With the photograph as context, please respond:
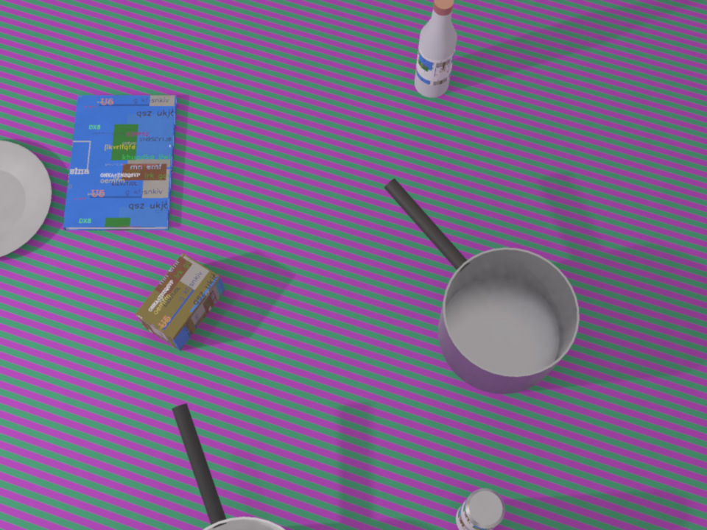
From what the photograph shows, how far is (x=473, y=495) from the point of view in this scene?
1.298 metres

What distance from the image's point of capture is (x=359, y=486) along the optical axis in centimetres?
143.3

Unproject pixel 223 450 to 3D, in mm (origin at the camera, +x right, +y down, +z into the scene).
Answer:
(-196, 280, 1451)

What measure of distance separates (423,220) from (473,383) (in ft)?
0.859

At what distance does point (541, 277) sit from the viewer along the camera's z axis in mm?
1495

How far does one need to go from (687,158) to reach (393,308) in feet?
1.874

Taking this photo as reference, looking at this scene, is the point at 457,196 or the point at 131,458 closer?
the point at 131,458

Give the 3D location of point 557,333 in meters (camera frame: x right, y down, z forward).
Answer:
(0.321, 0.108, 1.518)

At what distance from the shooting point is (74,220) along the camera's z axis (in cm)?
157.5

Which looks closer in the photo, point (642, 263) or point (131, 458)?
point (131, 458)

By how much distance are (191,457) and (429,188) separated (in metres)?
0.603

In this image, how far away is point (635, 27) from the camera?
1735 millimetres

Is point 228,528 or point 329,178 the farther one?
point 329,178

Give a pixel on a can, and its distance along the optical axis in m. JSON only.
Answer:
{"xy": [481, 511], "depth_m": 1.290}

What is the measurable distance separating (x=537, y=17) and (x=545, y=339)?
24.01 inches

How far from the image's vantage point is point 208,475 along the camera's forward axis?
1317mm

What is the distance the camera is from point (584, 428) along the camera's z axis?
146.8cm

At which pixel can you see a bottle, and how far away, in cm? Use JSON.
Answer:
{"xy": [436, 51], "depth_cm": 155.0}

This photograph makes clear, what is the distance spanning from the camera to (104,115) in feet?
5.403
